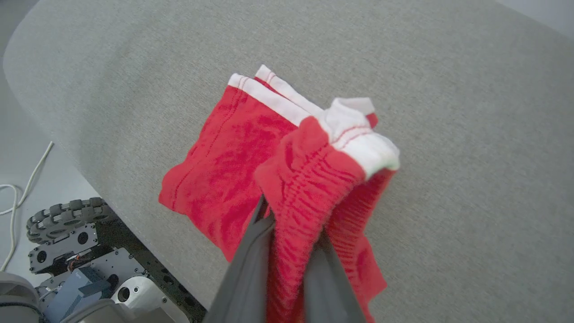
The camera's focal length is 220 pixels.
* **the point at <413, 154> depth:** 20.0 cm
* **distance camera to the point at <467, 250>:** 17.8 cm
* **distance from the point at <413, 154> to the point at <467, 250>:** 9.1 cm
